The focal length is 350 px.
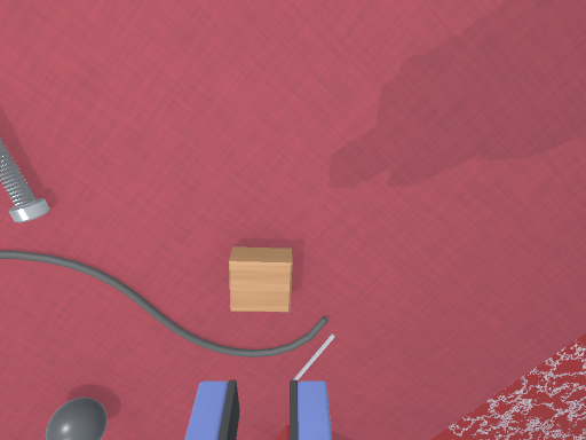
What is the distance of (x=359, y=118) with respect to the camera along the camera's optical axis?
0.202 metres

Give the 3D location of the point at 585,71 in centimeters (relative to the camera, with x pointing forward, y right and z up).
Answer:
(19.6, 16.3, 8.3)

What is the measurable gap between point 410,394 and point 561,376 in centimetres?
147.2

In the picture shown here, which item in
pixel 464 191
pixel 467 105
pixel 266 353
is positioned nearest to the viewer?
pixel 467 105

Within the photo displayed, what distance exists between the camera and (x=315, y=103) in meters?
0.198

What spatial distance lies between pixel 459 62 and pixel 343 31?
0.217 feet

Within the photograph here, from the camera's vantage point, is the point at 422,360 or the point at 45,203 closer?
the point at 45,203

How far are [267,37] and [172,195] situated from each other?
10.6cm

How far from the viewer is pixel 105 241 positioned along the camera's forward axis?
0.747ft

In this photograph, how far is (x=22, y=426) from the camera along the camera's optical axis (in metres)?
0.292

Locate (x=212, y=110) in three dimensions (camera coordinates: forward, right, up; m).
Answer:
(0.198, -0.046, 0.062)

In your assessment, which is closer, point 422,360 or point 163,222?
point 163,222

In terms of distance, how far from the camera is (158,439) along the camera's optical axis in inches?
11.93

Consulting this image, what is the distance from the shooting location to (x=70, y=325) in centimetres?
25.3

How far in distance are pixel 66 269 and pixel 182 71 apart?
0.153 metres

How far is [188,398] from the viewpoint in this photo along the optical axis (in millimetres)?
285

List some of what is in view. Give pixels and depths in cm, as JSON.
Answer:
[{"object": "block", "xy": [260, 279], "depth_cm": 21.8}, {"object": "ball", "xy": [78, 421], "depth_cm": 25.2}]

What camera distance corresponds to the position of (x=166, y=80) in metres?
0.191
